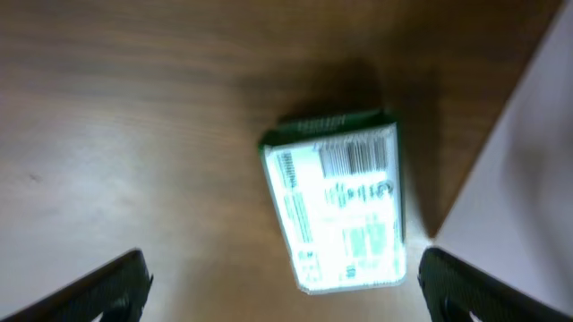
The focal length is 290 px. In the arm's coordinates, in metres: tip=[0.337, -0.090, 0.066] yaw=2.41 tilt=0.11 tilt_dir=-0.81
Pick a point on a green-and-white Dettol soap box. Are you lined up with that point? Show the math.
Green-and-white Dettol soap box: at (331, 156)
Going straight down, the gripper lands at: (296, 191)
Error right in the picture ≈ 0.015 m
Error up in the picture ≈ 0.019 m
Picture right, in the arm's axes = (cos(yaw), sin(yaw)) = (cos(2.41), sin(2.41)) = (-0.744, 0.668)
Picture up, in the arm's axes = (-sin(yaw), cos(yaw)) = (-0.668, -0.744)
Move = error right · picture right + error up · picture up = 0.015 · (-0.744, 0.668) + 0.019 · (-0.668, -0.744) = (-0.024, -0.004) m
Target = tip + move = (0.337, -0.090) + (-0.024, -0.004) = (0.313, -0.094) m
Distance to move = √((-0.024)² + (-0.004)²) = 0.024 m
Lined up (within 0.02 m)? 0.024 ≥ 0.02, so no
